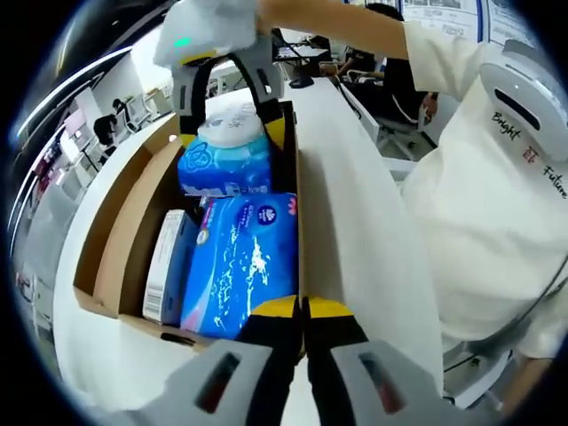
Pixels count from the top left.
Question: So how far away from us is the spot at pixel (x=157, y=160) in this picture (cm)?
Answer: 23.5

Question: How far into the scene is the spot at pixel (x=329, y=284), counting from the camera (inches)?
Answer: 7.1

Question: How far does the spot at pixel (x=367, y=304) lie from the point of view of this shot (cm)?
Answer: 16.2

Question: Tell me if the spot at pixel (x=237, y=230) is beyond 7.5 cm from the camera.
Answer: yes

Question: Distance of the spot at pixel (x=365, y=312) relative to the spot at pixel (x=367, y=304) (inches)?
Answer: 0.3

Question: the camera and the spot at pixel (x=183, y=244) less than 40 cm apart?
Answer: yes

